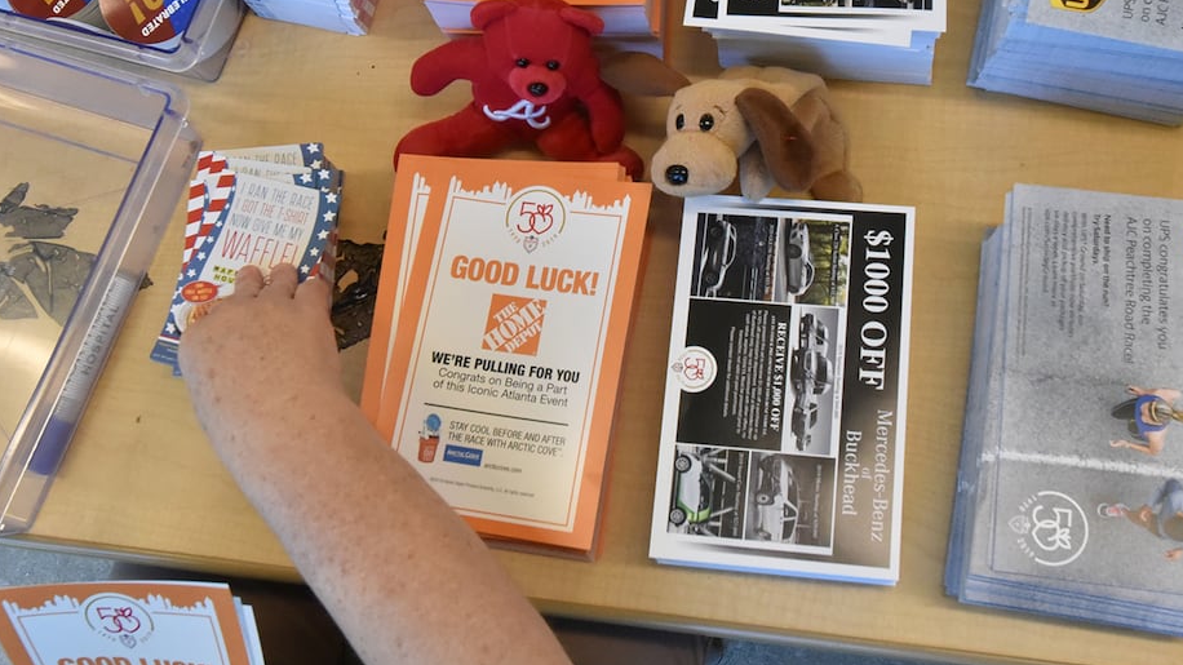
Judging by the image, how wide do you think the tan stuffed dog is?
The tan stuffed dog measures 0.104 m across.
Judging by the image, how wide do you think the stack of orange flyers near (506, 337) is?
The stack of orange flyers near (506, 337) measures 0.147 m across.
